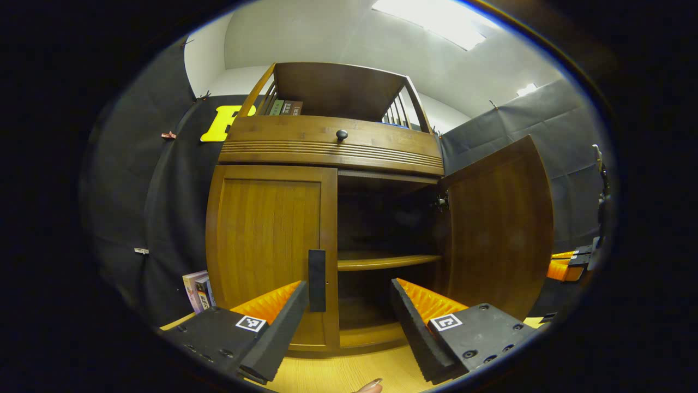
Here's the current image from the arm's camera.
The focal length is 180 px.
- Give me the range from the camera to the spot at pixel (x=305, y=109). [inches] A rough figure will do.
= 32
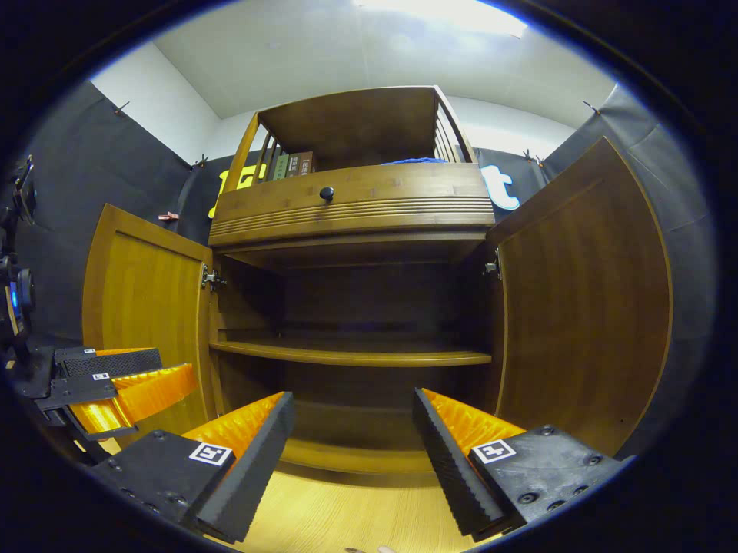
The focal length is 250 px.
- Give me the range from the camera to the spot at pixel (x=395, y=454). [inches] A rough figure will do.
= 16
